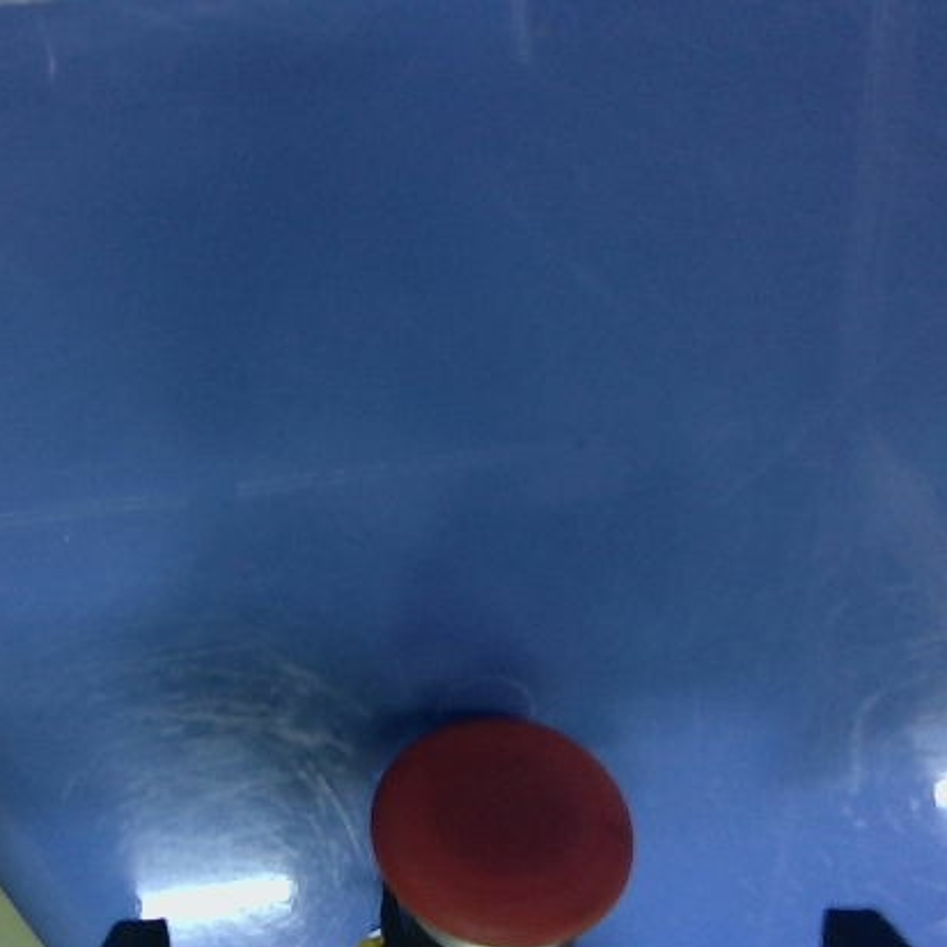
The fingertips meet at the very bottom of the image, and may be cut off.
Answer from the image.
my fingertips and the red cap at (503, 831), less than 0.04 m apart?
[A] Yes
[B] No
[A] Yes
